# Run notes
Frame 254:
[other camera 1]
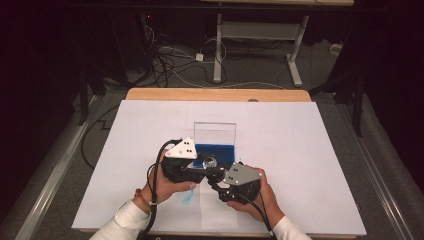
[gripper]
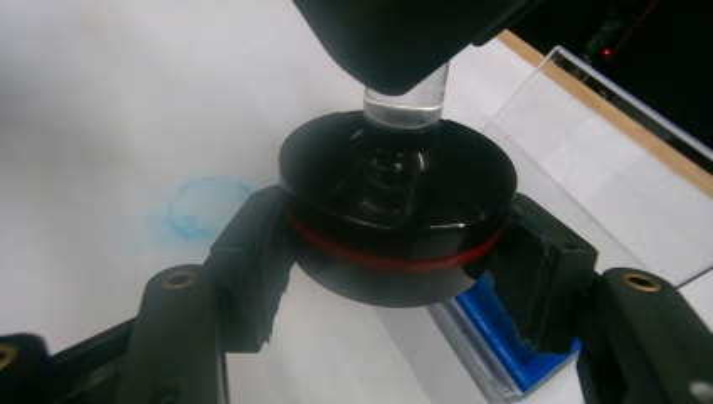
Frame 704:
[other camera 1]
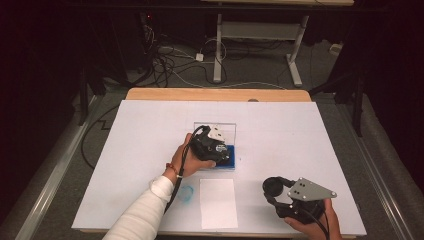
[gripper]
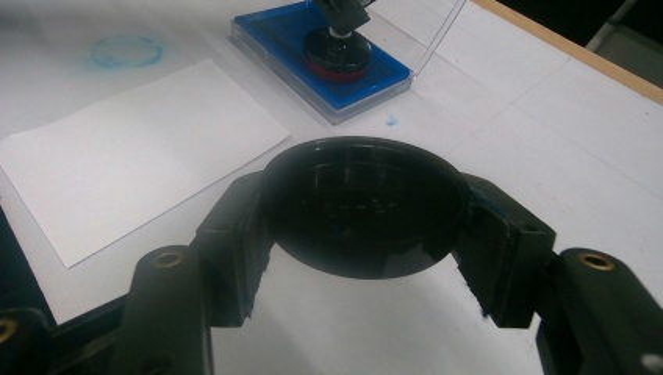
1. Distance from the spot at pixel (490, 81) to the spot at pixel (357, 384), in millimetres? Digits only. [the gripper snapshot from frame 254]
329
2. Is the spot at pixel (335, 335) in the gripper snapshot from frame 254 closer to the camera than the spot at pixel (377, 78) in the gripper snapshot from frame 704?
Yes
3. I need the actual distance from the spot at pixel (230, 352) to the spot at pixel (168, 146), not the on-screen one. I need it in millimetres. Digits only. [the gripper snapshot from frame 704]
130
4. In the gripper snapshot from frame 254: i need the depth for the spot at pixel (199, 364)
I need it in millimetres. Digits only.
50
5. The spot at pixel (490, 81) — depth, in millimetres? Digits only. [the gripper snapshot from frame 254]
376
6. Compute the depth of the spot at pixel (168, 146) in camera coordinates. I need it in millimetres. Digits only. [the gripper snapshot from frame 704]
210
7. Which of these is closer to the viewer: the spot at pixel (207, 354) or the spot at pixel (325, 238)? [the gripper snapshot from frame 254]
spot at pixel (207, 354)
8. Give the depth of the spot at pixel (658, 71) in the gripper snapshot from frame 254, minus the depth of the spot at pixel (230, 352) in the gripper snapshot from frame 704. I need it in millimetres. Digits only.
1228
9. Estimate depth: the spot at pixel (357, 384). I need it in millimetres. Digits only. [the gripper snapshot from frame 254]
156
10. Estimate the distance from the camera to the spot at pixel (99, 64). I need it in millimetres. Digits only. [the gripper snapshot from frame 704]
246
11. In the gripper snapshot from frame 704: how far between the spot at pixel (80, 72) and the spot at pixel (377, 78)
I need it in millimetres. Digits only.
215
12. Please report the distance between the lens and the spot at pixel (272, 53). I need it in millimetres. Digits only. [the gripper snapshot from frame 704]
265
